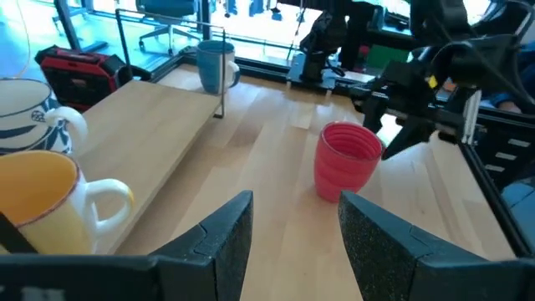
Were the glossy blue floral mug at (x=34, y=117) exchanged with an item placed at the very middle of the picture, in which direction, left or right, would the glossy blue floral mug at (x=34, y=117) be carried?

right

Sliding the camera sideways to centre the glossy blue floral mug at (x=34, y=117), which way should it move, right or left?

left

If you had to nudge the red mug at (x=349, y=145) into the gripper's reach, which direction, right or left, in the camera frame would you nudge it?

left

